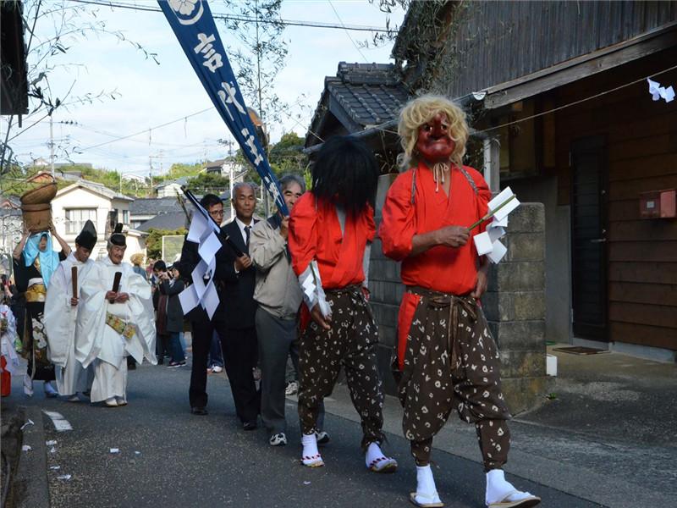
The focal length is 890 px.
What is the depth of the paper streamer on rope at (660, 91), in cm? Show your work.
Opposite edges: (648, 87), (674, 97)
Real span ≈ 25.4 cm
Apparent span = √((674 - 648)² + (97 - 87)²) = 28 px
Depth = focal length × real span / apparent span = 890 × 25.4 / 28 = 807.4 cm
